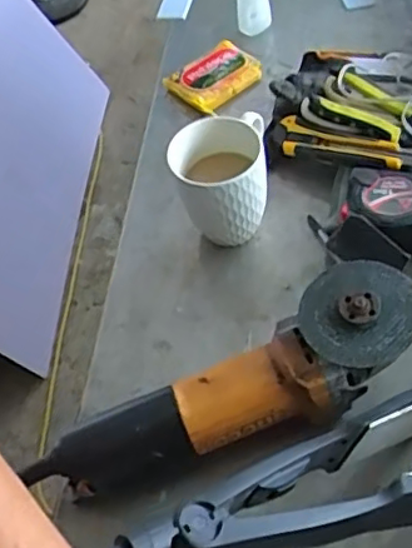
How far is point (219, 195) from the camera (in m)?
0.614
